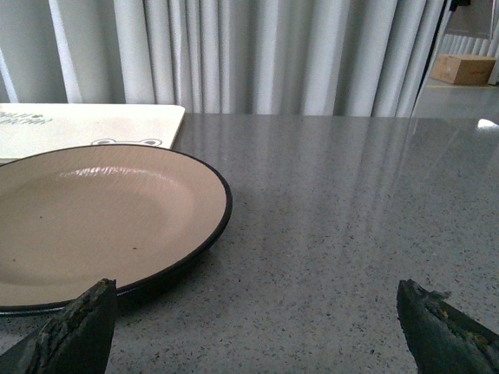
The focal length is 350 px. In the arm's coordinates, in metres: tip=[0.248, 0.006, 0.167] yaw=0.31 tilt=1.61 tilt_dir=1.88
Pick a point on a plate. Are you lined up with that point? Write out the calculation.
Plate: at (75, 217)
Where the gripper would land if it went straight down: below the image
Gap right in the image ≈ -0.137 m
Gap up in the image ≈ 0.183 m
Image right, in the arm's axes = (cos(yaw), sin(yaw)) = (cos(0.31), sin(0.31)) = (0.952, 0.305)
Image up, in the arm's axes = (-sin(yaw), cos(yaw)) = (-0.305, 0.952)
Move = gap right × image right + gap up × image up = -0.137 × (0.952, 0.305) + 0.183 × (-0.305, 0.952) = (-0.186, 0.132) m
New position = tip + move = (0.248, 0.006) + (-0.186, 0.132) = (0.062, 0.138) m
Distance to move = √((-0.186)² + 0.132²) = 0.228 m
Lined up (within 0.02 m)? 0.228 ≥ 0.02, so no
